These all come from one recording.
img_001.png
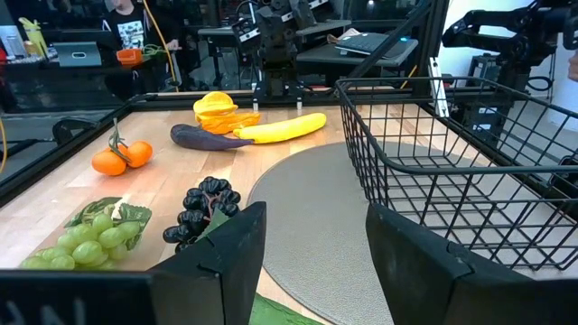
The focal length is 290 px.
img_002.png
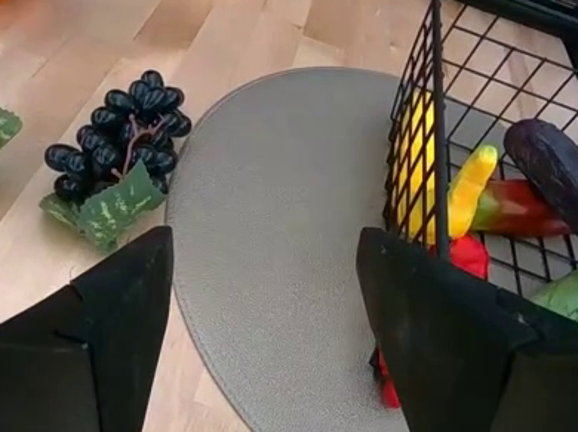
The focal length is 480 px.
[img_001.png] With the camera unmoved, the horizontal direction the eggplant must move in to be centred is right.
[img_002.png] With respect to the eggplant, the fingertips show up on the left side of the frame.
